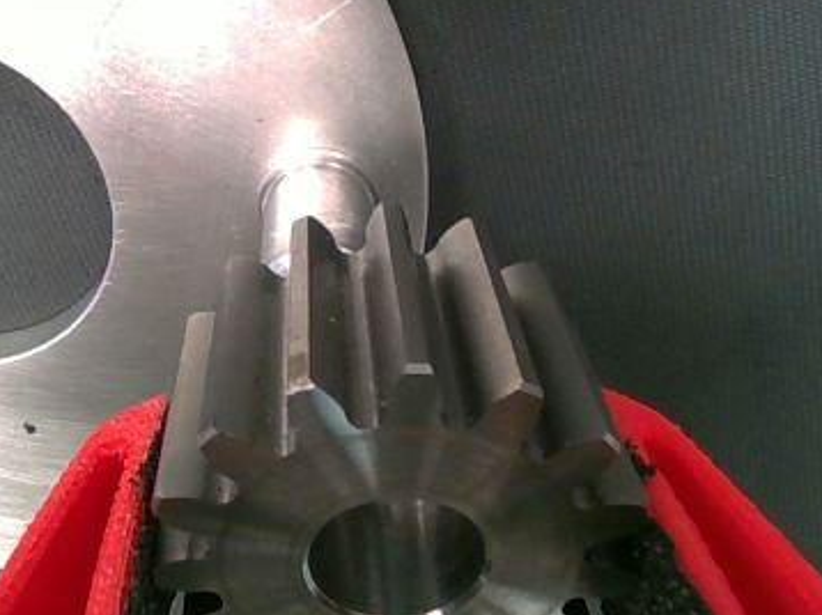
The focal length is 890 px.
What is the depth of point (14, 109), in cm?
12.4
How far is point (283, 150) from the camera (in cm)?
12.0
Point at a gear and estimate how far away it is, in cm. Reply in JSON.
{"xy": [389, 496], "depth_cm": 7.3}
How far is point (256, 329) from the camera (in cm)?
8.1
